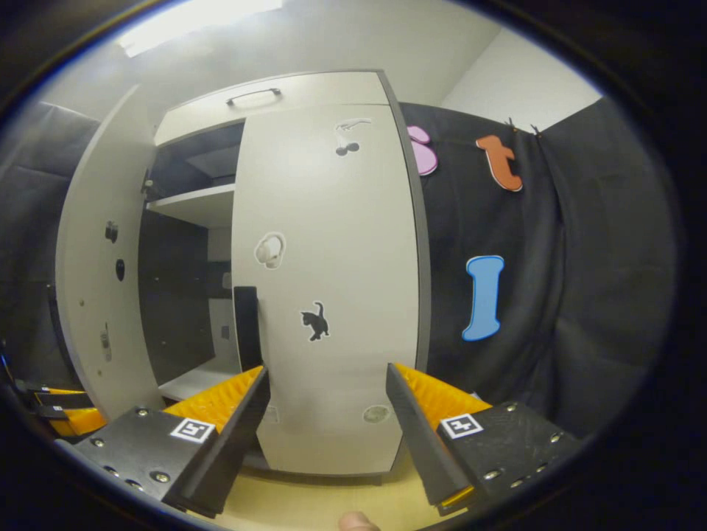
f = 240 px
the surface at (241, 197) depth from viewpoint (cm) = 31.2
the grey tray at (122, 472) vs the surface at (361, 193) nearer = no grey tray in view
depth to the shelf at (195, 204) (cm) = 38.1
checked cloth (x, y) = can't see any checked cloth
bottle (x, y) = no bottle in this image
